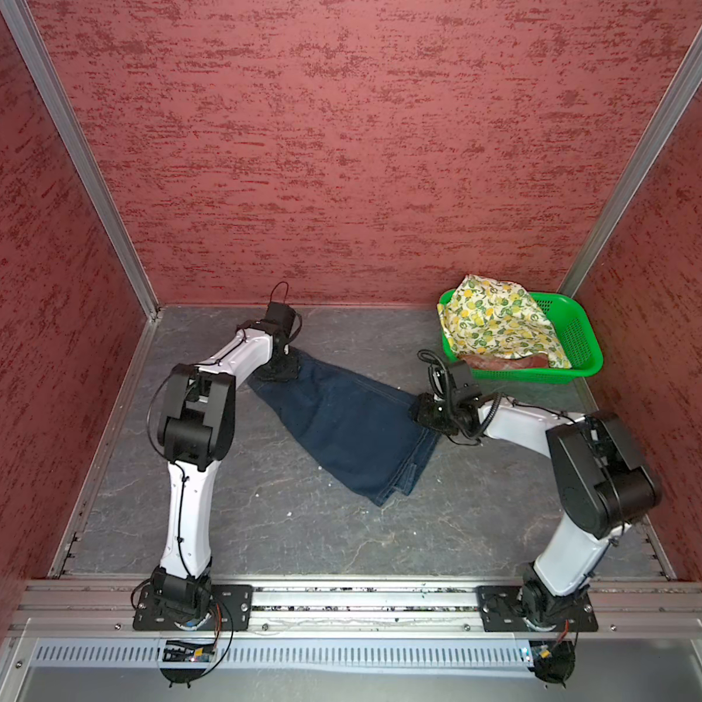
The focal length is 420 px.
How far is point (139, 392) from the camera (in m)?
1.059
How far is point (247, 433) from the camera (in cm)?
98.7
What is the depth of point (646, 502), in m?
0.496
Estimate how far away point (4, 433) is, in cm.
71.6
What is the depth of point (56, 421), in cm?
84.9
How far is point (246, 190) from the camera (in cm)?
98.0
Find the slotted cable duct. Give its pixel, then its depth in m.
(46, 654), 0.712 m
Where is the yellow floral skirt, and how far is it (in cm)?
(487, 318), 114.8 cm
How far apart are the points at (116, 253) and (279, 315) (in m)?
0.525
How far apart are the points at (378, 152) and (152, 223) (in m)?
0.581
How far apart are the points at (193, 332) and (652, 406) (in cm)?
112.4
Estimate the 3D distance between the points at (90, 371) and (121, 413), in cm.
13.5
